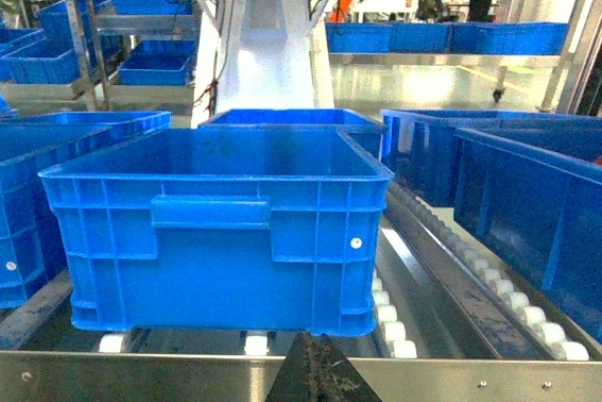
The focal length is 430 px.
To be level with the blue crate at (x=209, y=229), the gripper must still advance 27 centimeters.
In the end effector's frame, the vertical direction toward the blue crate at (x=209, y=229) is down.
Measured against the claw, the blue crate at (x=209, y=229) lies left.
